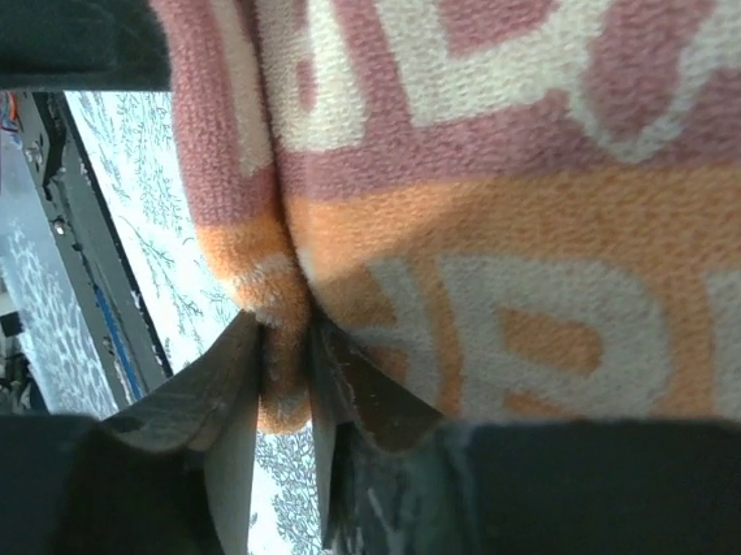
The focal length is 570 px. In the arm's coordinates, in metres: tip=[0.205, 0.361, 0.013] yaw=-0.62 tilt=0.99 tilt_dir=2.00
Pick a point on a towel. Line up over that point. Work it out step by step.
Towel: pixel (503, 118)
Spot straight below the gripper: (285, 315)
Gap right in the image ≈ 0.057 m
Gap up in the image ≈ 0.064 m
Image right, in the arm's axes = (cos(yaw), sin(yaw)) = (cos(-0.62), sin(-0.62)) = (0.814, -0.581)
Image up, in the arm's axes = (-sin(yaw), cos(yaw)) = (0.581, 0.814)
Move = gap right * image right + gap up * image up = 0.057 * (0.814, -0.581) + 0.064 * (0.581, 0.814) = (0.084, 0.019) m
New position = tip + move = (0.205, 0.361) + (0.084, 0.019) = (0.289, 0.380) m
Distance to move = sqrt(0.084^2 + 0.019^2) = 0.086 m
Lined up to begin with (within 0.02 m)? 0.086 >= 0.02, so no
